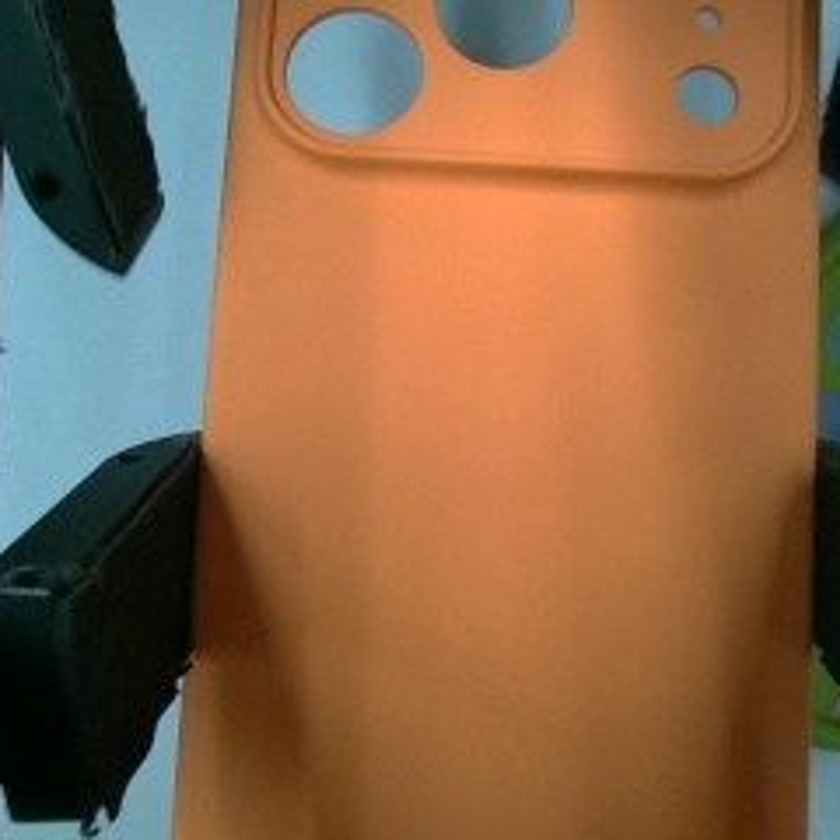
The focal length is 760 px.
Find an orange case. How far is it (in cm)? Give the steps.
Position in the image: (509, 439)
Edge pixels: (208, 414), (810, 426)
Span in the image = √((810 − 208)² + (426 − 414)²) = 602 px
True span ≈ 6.4 cm
Depth = focal length × true span / span in the image = 760 × 6.4 / 602 = 8.1 cm
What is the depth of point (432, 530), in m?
0.079
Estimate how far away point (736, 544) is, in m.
0.079
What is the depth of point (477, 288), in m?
0.081
